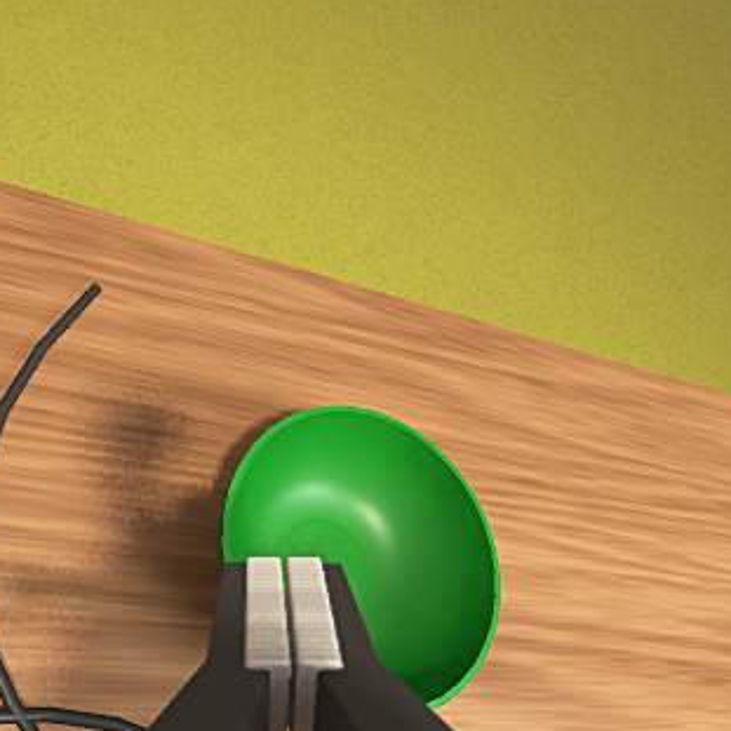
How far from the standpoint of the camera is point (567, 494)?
38.4 cm

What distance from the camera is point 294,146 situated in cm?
151.8

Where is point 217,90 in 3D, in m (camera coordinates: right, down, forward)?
(-0.375, -0.651, 1.474)

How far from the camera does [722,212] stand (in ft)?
8.59

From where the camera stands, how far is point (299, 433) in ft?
0.85

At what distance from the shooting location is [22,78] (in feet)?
3.87

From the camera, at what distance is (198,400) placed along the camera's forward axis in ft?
0.92

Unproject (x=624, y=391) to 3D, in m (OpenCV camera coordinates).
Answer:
(0.182, 0.025, 0.470)

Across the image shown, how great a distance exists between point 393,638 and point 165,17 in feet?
5.48

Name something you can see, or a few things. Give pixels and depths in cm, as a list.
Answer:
- bowl [379,532]: 28.8 cm

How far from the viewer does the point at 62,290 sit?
0.885 feet

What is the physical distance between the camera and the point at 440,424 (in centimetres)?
35.7
